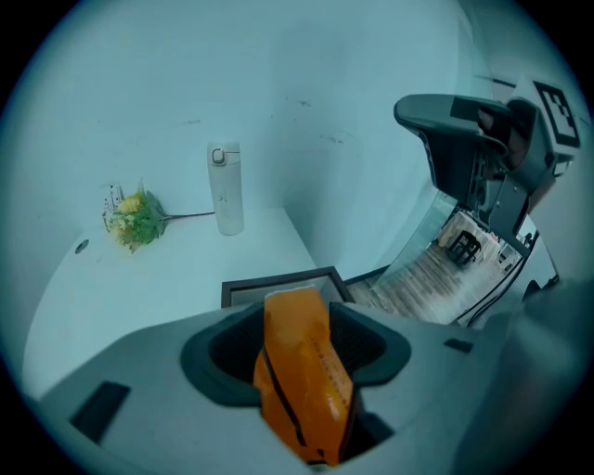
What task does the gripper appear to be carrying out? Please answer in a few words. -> Moving a held packet near a box
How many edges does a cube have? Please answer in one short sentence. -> A cube has twelve edges.
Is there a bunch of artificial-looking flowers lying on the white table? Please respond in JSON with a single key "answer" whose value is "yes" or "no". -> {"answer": "yes"}
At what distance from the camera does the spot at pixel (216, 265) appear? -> 9.8 inches
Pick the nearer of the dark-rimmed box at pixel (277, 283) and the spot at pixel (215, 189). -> The dark-rimmed box at pixel (277, 283)
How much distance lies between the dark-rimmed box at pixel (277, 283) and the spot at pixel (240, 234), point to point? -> 8.9 inches
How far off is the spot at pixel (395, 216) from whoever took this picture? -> 29.0 inches
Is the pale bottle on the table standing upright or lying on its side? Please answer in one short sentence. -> The bottle is standing upright.
